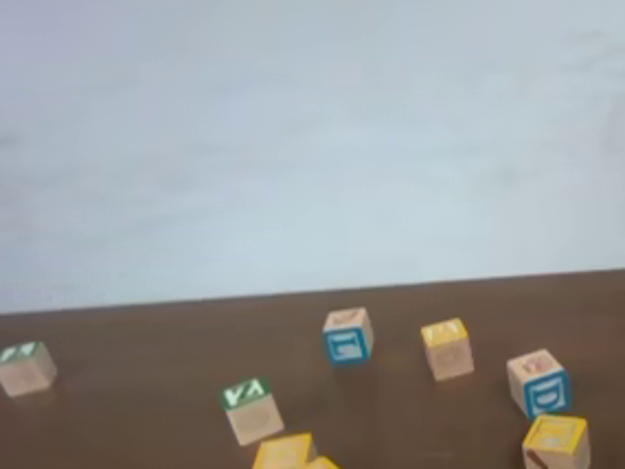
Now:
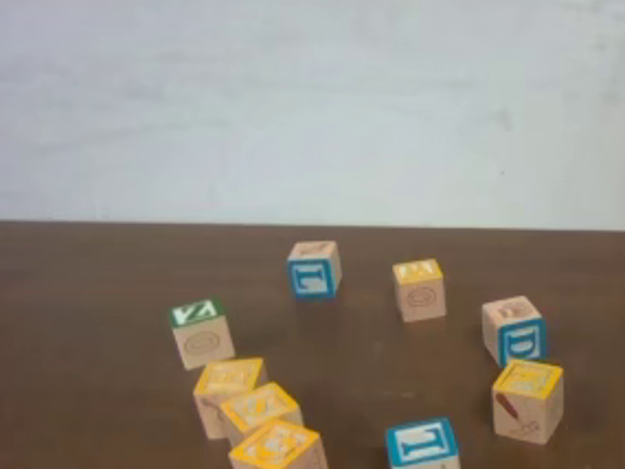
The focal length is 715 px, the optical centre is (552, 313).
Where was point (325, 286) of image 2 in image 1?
[360, 351]
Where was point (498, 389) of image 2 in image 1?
[528, 445]
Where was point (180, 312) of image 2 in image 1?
[231, 393]
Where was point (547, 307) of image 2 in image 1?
[567, 358]
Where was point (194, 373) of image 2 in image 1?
[248, 450]
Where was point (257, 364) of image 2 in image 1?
[306, 440]
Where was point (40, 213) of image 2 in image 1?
[91, 301]
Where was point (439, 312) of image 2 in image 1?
[468, 368]
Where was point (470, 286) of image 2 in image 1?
[494, 340]
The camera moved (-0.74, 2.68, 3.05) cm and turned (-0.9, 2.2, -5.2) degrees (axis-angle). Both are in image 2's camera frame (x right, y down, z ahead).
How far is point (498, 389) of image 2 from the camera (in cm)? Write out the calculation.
Match in image 1: (528, 445)
Lens distortion: small
Without the rotation = (528, 445) rotated by (0.9, -2.2, 5.2) degrees = (489, 430)
Shift in y = 430 - 389 = 41 px
Pixels from centre = 430 - 313 = 117 px
Depth = (focal length * move down - pixels from centre * move ahead) / shift = (715 * 2.68 - 117 * 3.05) / 41 = (1916.2 - 356.85) / 41 = 1559.35 / 41 = 38.0 cm
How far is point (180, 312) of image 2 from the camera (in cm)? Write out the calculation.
Match in image 1: (231, 393)
Lens distortion: small
Without the rotation = (231, 393) rotated by (0.9, -2.2, 5.2) degrees = (192, 352)
Shift in y = 352 - 312 = 40 px
Pixels from centre = 352 - 313 = 39 px
Depth = (focal length * move down - pixels from centre * move ahead) / shift = (715 * 2.68 - 39 * 3.05) / 40 = (1916.2 - 118.95) / 40 = 1797.25 / 40 = 44.9 cm
